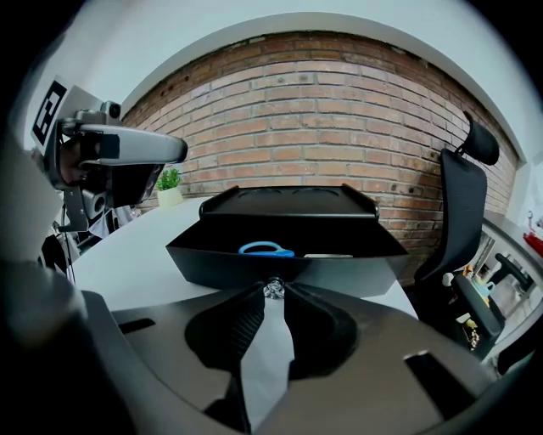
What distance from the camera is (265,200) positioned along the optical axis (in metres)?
0.21

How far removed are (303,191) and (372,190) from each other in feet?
1.45

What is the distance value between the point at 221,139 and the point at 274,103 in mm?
275

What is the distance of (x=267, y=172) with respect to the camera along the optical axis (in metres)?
0.53

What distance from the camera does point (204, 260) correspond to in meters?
0.13

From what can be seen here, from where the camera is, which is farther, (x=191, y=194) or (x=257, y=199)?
(x=191, y=194)

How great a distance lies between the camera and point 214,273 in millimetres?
139

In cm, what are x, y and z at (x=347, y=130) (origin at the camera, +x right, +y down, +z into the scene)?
(28.2, -34.3, 39.6)

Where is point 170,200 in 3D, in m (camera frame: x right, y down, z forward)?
(-0.492, -0.093, 0.512)

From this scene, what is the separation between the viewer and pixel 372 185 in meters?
0.47

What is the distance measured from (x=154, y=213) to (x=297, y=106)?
2.451 ft

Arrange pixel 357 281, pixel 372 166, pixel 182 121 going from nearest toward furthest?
pixel 357 281 → pixel 372 166 → pixel 182 121

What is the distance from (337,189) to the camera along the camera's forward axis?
0.24 m

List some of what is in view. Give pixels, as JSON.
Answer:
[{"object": "knob", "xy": [273, 289]}]

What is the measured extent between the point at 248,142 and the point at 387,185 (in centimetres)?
63.5

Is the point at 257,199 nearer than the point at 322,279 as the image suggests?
No

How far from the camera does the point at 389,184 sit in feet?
1.46

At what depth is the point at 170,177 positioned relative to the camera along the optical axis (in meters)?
0.49
